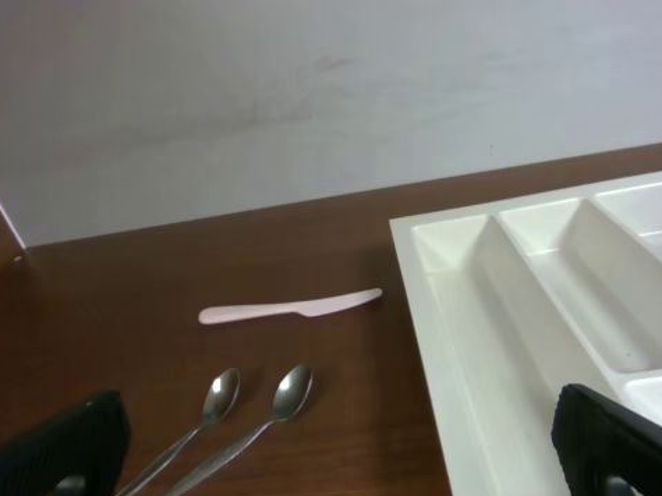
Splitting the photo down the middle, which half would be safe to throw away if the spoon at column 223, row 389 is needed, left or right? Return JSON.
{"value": "right"}
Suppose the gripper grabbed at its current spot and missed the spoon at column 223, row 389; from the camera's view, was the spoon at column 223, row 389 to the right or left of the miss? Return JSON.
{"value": "left"}
